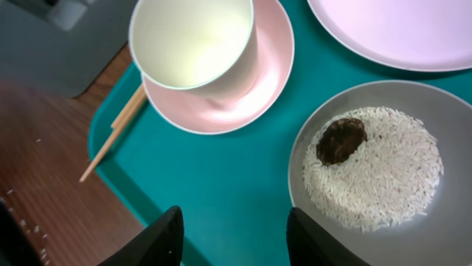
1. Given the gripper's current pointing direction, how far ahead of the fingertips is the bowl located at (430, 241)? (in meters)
0.038
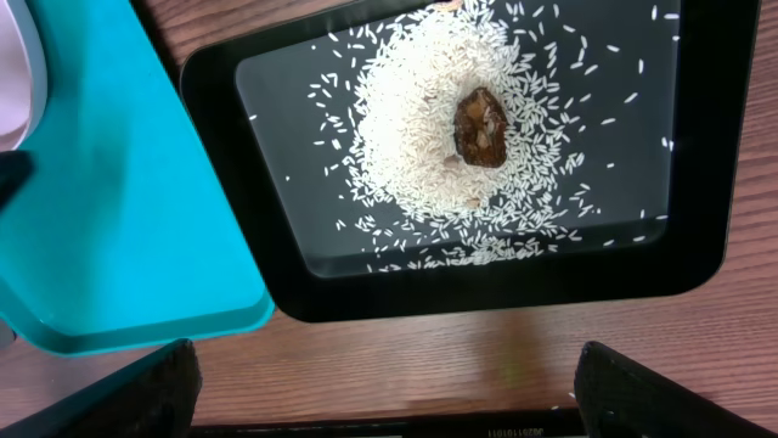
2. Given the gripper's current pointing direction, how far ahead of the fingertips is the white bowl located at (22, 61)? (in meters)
0.200
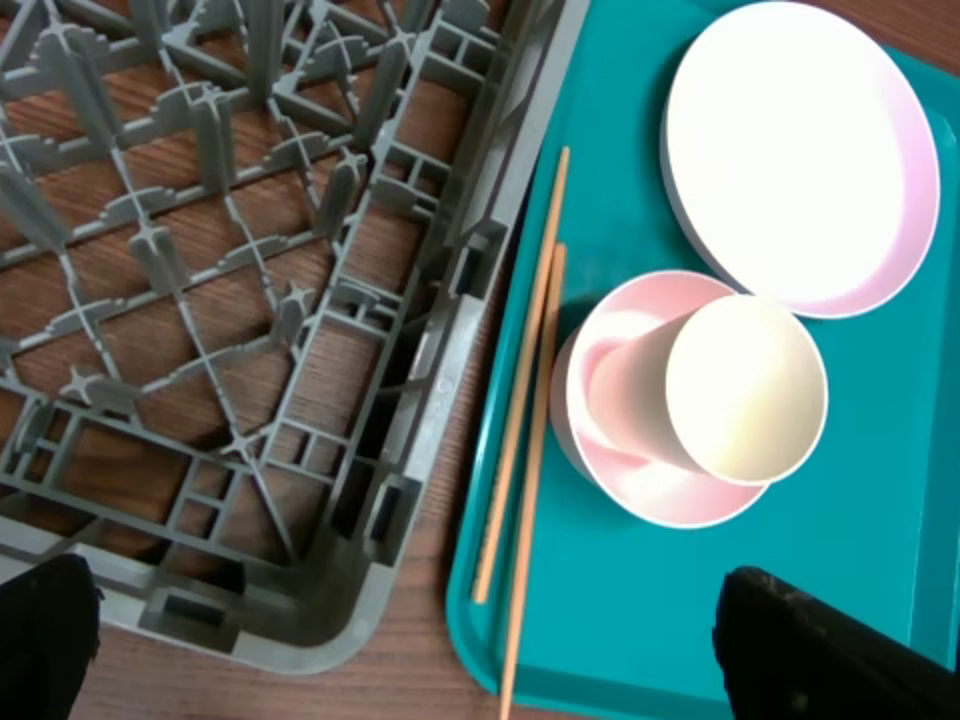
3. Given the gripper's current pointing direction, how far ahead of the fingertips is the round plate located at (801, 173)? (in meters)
0.321
